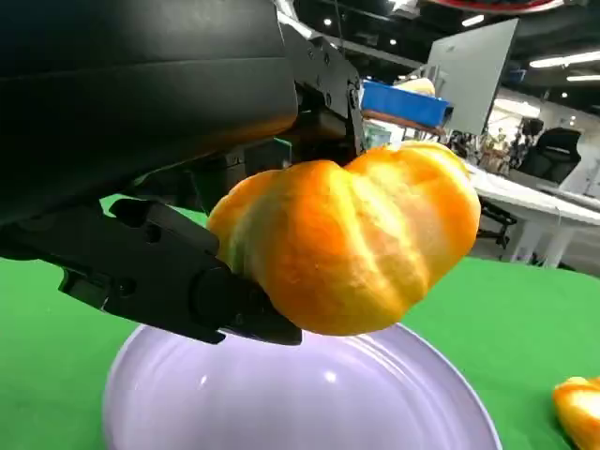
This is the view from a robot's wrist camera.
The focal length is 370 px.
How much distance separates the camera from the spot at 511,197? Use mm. roughly 1089 mm
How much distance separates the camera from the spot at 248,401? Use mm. roughly 201 mm
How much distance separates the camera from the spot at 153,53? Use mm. roughly 60 mm
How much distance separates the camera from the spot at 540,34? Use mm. roughly 5019 mm
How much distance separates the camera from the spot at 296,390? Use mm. roughly 217 mm
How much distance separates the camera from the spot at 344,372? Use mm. roughly 241 mm
